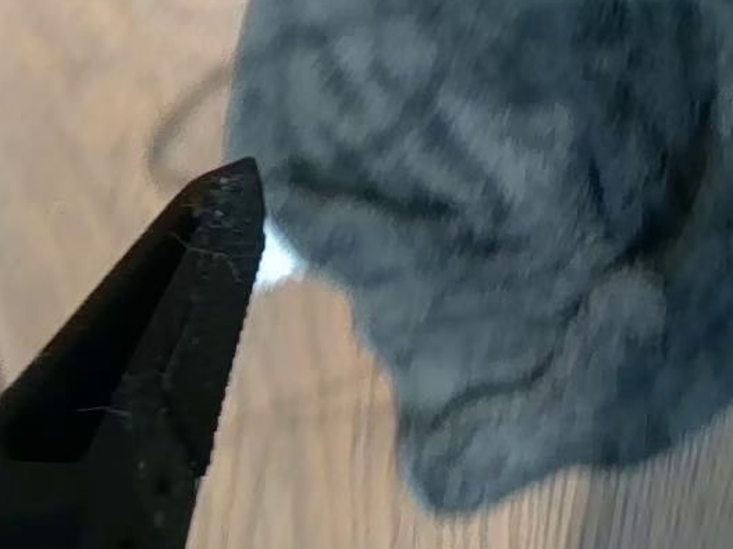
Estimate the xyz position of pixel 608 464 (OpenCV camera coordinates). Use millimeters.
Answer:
(93, 73, 338)

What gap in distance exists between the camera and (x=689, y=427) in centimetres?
31.9

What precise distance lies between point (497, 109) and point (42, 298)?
7.43 inches

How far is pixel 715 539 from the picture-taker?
35.0cm

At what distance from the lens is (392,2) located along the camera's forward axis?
0.268 m

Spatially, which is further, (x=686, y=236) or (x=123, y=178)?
(x=123, y=178)

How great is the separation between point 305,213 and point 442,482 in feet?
0.419

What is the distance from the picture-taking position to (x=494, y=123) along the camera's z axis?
0.278m

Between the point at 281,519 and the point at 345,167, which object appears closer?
the point at 345,167

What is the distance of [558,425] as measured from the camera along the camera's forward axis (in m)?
0.330

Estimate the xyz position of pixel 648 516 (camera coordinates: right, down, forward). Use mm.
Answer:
(113, 96, 351)

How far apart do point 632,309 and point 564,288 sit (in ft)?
0.078

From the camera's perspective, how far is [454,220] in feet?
0.973

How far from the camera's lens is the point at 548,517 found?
0.364 metres

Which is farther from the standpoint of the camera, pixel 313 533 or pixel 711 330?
pixel 313 533

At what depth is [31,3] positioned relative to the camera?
29.7cm

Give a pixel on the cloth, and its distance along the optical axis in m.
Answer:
(558, 45), 0.262 m
